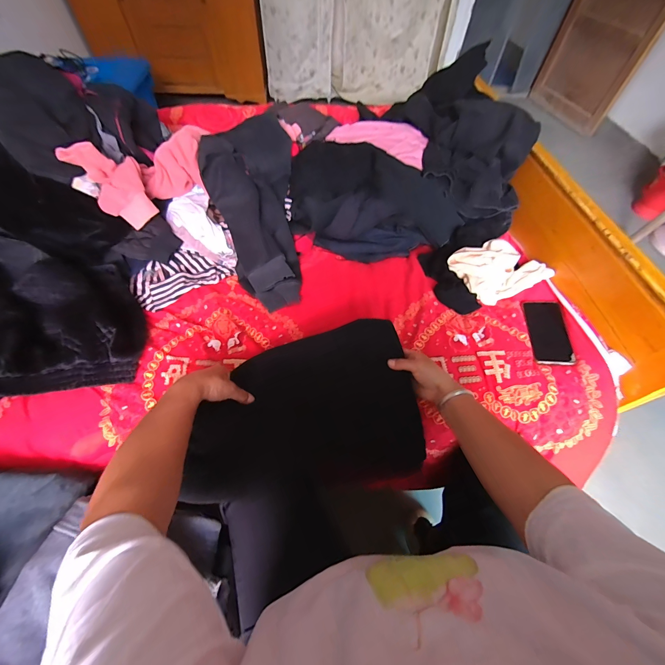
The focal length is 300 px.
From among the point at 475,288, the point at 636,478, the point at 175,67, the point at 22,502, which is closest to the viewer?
the point at 22,502

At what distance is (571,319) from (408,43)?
2.37 meters

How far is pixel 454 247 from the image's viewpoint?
79.7 cm

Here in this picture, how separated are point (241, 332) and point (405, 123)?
763 millimetres

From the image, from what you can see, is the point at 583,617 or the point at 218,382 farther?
the point at 218,382

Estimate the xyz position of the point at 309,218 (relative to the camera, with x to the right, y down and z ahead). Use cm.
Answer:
(-5.9, -29.2, 77.7)

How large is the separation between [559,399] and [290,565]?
55.5 cm

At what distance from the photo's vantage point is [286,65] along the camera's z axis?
2.04m

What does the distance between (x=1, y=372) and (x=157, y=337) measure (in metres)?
0.25

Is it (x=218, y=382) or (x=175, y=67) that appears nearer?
(x=218, y=382)

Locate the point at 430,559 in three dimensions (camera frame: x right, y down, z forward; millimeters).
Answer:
(103, 239, 320)

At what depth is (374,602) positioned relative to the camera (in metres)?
0.26

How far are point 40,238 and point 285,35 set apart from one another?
2.11 metres

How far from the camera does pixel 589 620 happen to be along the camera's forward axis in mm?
202

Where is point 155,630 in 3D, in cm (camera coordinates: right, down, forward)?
(-10.8, 18.2, 18.6)

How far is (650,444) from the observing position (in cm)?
108.9

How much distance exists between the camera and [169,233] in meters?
0.80

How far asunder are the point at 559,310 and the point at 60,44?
98.87 inches

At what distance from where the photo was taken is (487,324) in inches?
26.48

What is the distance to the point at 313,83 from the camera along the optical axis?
2113 millimetres

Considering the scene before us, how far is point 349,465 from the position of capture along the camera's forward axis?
22.34 inches

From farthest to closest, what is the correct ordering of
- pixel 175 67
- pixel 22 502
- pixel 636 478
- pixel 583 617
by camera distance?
pixel 175 67
pixel 636 478
pixel 22 502
pixel 583 617

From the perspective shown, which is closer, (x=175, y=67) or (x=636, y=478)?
(x=636, y=478)
